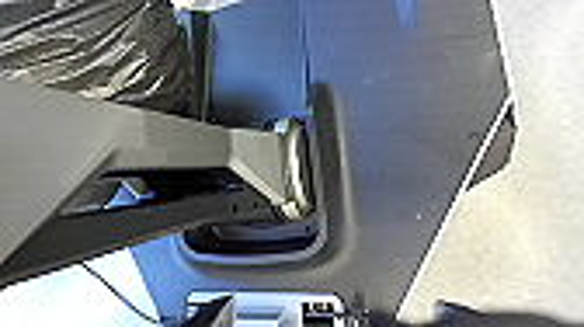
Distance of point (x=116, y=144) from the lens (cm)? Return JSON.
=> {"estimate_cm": 16}
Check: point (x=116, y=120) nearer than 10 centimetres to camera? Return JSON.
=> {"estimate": false}
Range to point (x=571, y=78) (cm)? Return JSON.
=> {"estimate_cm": 55}
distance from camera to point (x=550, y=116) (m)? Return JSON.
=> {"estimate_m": 0.56}
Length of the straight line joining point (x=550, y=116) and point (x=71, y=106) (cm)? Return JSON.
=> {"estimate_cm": 71}
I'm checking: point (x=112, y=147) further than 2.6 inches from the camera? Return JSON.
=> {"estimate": true}
